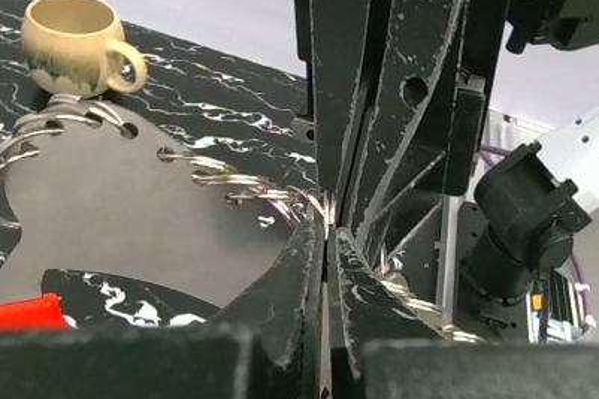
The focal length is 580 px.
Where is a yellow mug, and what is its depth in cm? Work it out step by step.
Location: (76, 50)
Endpoints: (21, 44), (130, 44)
Apparent size = 130 − 21 = 109 px
True size ≈ 10.4 cm
Depth = focal length × true size / apparent size = 580 × 10.4 / 109 = 55.3 cm
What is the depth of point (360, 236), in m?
0.187
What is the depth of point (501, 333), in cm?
52.7
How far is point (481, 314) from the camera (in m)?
0.534
